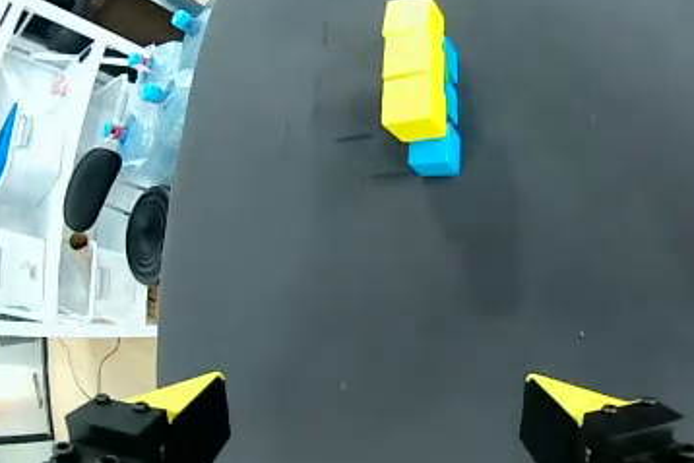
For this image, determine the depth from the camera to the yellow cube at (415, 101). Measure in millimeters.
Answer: The camera is 223 millimeters from the yellow cube at (415, 101).
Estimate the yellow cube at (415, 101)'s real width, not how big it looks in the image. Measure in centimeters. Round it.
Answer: Close to 4 centimeters.
